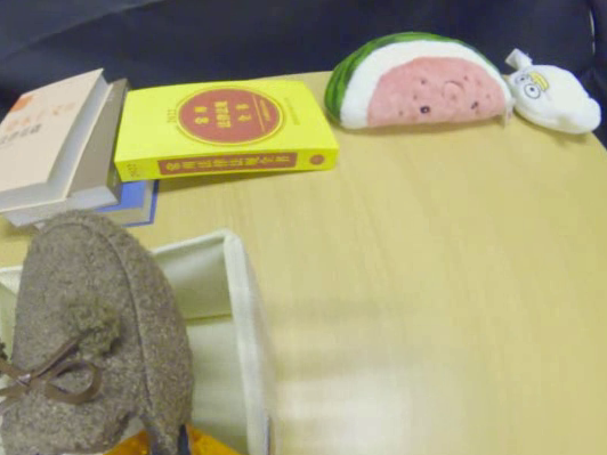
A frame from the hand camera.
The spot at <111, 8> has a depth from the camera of 49 cm.
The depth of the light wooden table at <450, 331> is 32 cm.
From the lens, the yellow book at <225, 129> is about 42 cm away.
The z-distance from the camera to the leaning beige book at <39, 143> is 35 cm.
